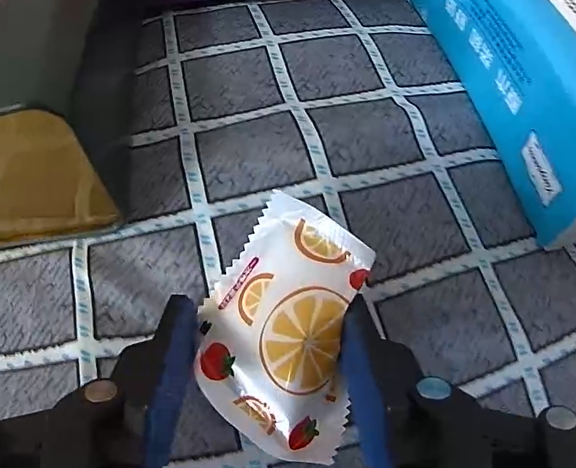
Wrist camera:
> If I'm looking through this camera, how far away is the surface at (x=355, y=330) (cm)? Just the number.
10.5
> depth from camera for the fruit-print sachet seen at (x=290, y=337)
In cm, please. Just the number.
11.3
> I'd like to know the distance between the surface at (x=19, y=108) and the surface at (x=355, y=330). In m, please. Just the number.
0.095
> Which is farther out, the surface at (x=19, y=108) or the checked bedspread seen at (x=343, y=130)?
checked bedspread seen at (x=343, y=130)
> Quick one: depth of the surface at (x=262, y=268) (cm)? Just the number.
12.0
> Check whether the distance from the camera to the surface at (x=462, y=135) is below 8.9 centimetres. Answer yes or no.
No
